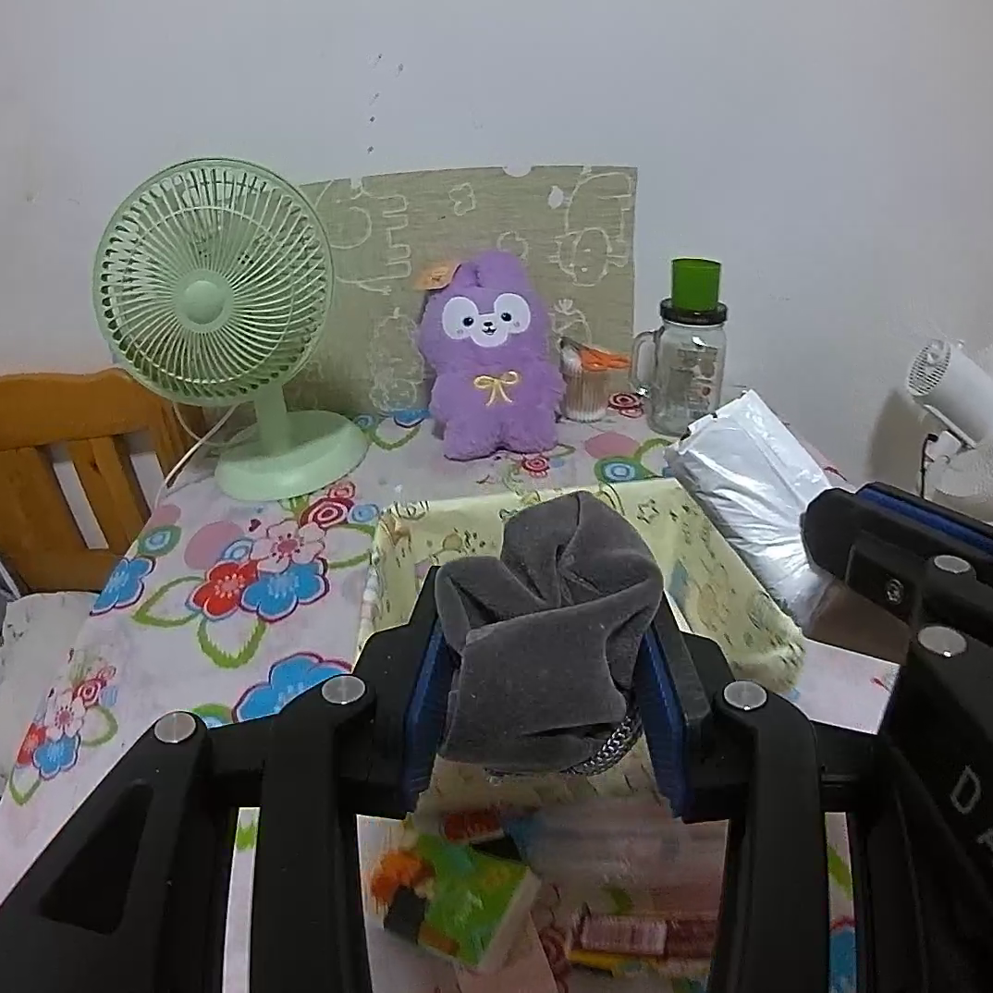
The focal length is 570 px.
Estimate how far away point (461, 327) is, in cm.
56.5
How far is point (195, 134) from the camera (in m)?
0.49
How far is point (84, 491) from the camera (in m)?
0.63
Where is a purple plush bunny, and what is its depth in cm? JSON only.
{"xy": [492, 356], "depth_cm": 55.6}
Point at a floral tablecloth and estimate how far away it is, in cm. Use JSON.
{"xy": [238, 606], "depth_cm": 37.8}
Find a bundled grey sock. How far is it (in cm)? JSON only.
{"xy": [552, 624], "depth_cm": 9.1}
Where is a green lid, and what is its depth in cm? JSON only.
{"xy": [696, 286], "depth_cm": 53.8}
